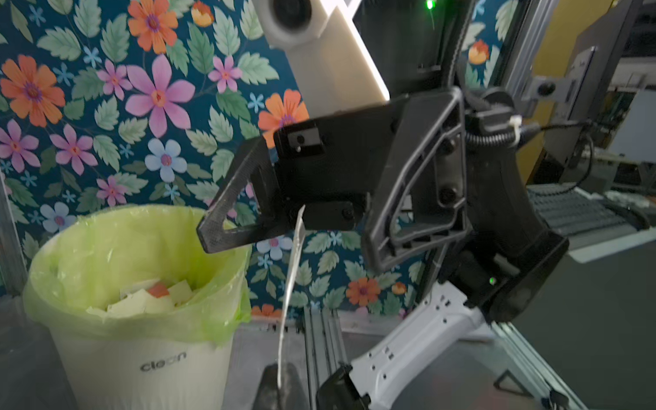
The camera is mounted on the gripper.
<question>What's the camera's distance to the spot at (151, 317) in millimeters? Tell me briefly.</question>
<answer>Around 271 millimetres.</answer>
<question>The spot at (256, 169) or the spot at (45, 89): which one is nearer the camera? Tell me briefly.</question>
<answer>Closer: the spot at (256, 169)</answer>
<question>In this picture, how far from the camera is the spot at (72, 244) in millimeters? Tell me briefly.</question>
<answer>I'd say 361 millimetres.</answer>
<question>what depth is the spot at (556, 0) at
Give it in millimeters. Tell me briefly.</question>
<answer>Looks like 558 millimetres.</answer>
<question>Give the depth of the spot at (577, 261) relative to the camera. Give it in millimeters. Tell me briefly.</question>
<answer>I'd say 547 millimetres.</answer>
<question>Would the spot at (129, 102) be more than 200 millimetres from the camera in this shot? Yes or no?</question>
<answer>yes</answer>
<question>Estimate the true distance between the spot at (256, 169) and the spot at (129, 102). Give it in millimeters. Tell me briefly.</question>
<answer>It comes to 516 millimetres.</answer>
